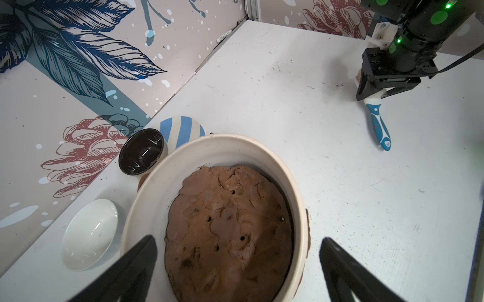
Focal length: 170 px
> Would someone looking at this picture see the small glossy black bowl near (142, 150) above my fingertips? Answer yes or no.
Yes.
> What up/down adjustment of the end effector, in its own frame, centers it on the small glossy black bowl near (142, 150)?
Down: 109 millimeters.
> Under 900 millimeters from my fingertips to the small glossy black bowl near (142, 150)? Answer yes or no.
Yes.
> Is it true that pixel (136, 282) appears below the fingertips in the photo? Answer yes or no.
Yes.
